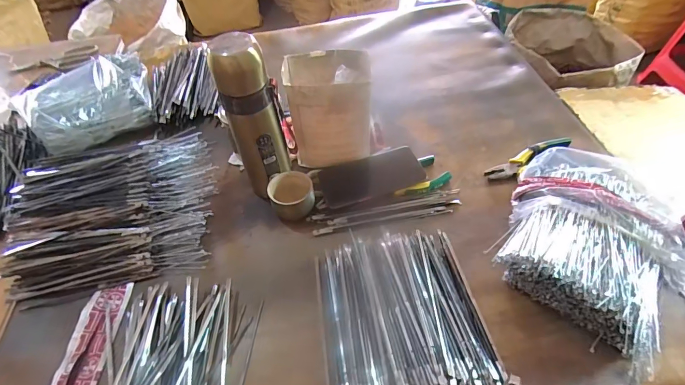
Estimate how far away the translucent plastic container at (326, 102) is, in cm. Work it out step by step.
Edge pixels: (326, 50), (326, 167)
Physical size ≈ 17.7 cm
Size in pixels = 167 - 50 = 117 px
Focal length ≈ 380 px
Distance from the camera = focal length * physical size / size in pixels = 380 * 17.7 / 117 = 57.5 cm
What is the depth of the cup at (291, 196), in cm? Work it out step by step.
Edge pixels: (291, 171), (291, 221)
Physical size ≈ 7.3 cm
Size in pixels = 221 - 171 = 50 px
Distance from the camera = focal length * physical size / size in pixels = 380 * 7.3 / 50 = 55.5 cm
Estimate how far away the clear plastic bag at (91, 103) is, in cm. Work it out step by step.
Edge pixels: (20, 115), (146, 68)
Physical size ≈ 25.1 cm
Size in pixels = sqrt((146 - 20)^2 + (115 - 68)^2) = 134 px
Distance from the camera = focal length * physical size / size in pixels = 380 * 25.1 / 134 = 71.2 cm
